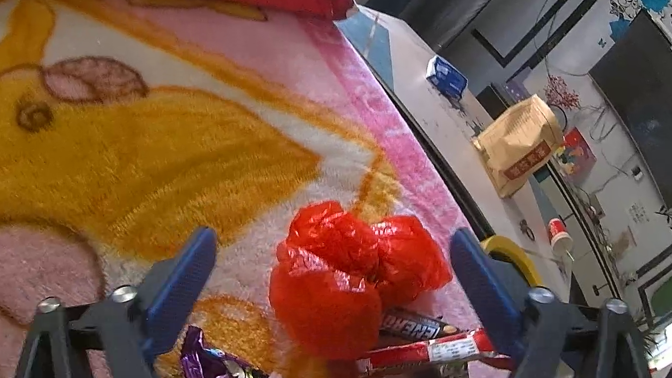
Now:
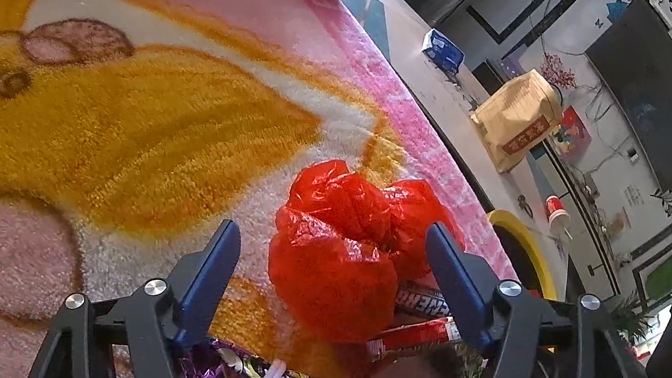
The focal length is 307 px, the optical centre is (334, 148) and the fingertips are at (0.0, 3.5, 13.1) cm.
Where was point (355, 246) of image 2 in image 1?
[344, 277]
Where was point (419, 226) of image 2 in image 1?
[406, 259]
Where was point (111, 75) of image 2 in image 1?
[128, 115]
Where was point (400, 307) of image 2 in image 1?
[387, 330]
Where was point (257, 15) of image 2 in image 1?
[263, 54]
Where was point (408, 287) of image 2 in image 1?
[396, 313]
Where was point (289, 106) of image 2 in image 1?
[292, 144]
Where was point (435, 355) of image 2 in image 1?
[420, 375]
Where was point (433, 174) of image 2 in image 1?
[427, 206]
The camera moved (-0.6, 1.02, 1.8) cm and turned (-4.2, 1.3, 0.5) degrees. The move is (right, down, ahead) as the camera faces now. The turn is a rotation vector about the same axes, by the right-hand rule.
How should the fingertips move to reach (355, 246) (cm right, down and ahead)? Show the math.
Same point in image 1: (344, 277)
Lens distortion: small
With the camera's turn undone = (344, 277) rotated by (4.2, -1.3, -0.5) degrees = (338, 251)
Shift in x = 338 - 355 = -17 px
Pixels from centre = 338 - 334 = 4 px
Depth = (focal length * move right - pixels from centre * move ahead) / shift = (307 * (-0.6) - 4 * 1.8) / (-17) = (-184.2 - 7.2) / (-17) = -191.4 / (-17) = 11.3 cm
Right of the camera = (x - centre x) * depth / focal length = (355 - 334) * 11.3 / 307 = 0.8 cm
Down from the camera = (y - centre y) * depth / focal length = (246 - 148) * 11.3 / 307 = 3.6 cm
From the fingertips = (right, down, depth) - fingertips = (0.8, 3.6, 11.3) - (0.0, 3.5, 13.1) = (0.8, 0.1, -1.8) cm
If I closed now, would that point be between the fingertips? yes
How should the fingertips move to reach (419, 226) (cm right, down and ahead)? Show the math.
Same point in image 1: (406, 259)
Lens distortion: small
With the camera's turn undone = (406, 259) rotated by (4.2, -1.3, -0.5) degrees = (398, 233)
Shift in x = 398 - 419 = -21 px
Pixels from centre = 398 - 334 = 64 px
Depth = (focal length * move right - pixels from centre * move ahead) / shift = (307 * (-0.6) - 64 * 1.8) / (-21) = (-184.2 - 115.2) / (-21) = -299.4 / (-21) = 14.3 cm
Right of the camera ~ 4.1 cm
Down from the camera ~ 3.8 cm
From the fingertips = (right, down, depth) - fingertips = (4.1, 3.8, 14.3) - (0.0, 3.5, 13.1) = (4.1, 0.3, 1.2) cm
If I closed now, would that point be between the fingertips? maybe
